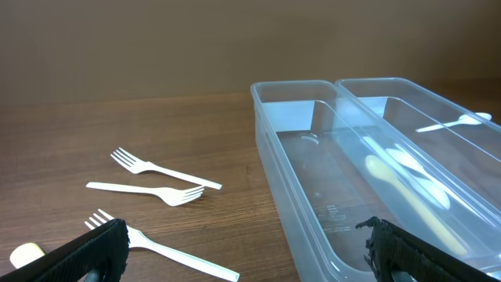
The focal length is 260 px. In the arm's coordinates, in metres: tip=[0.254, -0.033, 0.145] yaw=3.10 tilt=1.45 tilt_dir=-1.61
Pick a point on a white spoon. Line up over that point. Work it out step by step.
White spoon: at (465, 120)
Going straight down, the gripper lands: below the image
Gap right in the image ≈ 0.276 m
Gap up in the image ≈ 0.227 m
Image right, in the arm's axes = (cos(yaw), sin(yaw)) = (cos(3.10), sin(3.10)) = (-0.999, 0.042)
Image up, in the arm's axes = (-sin(yaw), cos(yaw)) = (-0.042, -0.999)
Move = gap right * image right + gap up * image up = 0.276 * (-0.999, 0.042) + 0.227 * (-0.042, -0.999) = (-0.285, -0.215) m
New position = tip + move = (0.254, -0.033) + (-0.285, -0.215) = (-0.031, -0.248) m
Distance to move = sqrt((-0.285)^2 + (-0.215)^2) = 0.357 m
Lined up before the move (within 0.02 m)? 0.357 >= 0.02, so no
